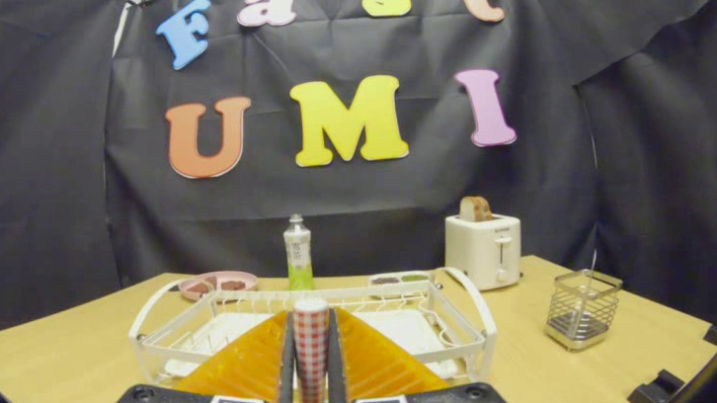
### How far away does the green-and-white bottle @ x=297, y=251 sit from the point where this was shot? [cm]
70.0 cm or so.

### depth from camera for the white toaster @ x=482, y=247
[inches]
I'd estimate 24.5 in.

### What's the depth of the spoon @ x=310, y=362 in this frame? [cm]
It's about 11.6 cm away.

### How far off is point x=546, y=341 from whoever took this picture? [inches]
Looks like 14.4 in.

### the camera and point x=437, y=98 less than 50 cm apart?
no

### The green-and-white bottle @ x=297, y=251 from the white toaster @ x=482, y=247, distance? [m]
My estimate is 0.402 m.

